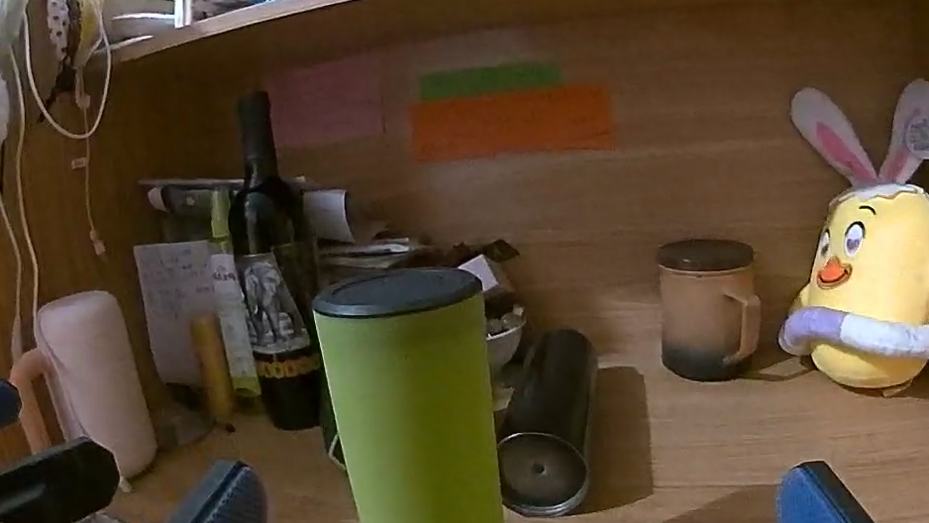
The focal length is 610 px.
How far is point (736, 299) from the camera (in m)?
0.50
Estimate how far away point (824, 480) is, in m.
0.10
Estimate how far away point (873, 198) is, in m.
0.45
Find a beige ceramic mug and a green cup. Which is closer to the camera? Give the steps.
Beige ceramic mug: pixel (708, 276), depth ≈ 50.7 cm
Green cup: pixel (400, 334), depth ≈ 20.6 cm
Comparison: 20.6 < 50.7
Answer: green cup
